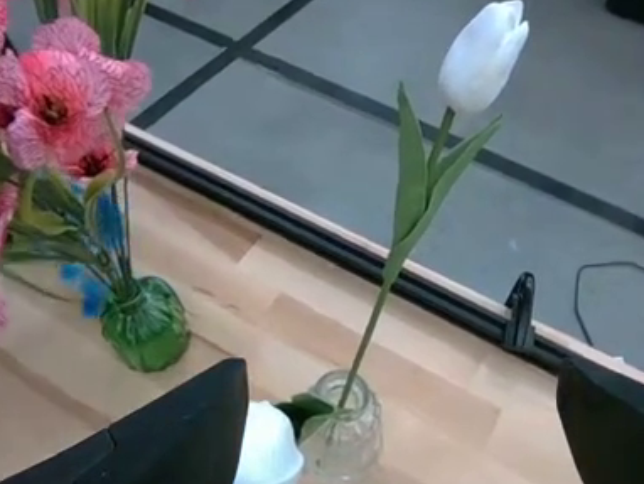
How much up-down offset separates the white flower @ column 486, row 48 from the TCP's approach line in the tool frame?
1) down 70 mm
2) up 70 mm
2)

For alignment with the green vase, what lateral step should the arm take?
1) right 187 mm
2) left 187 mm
2)

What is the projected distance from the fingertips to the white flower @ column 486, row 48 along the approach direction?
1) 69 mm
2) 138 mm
2)

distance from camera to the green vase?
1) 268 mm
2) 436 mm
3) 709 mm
2)

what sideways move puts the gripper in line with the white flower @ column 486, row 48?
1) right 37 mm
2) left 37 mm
1)

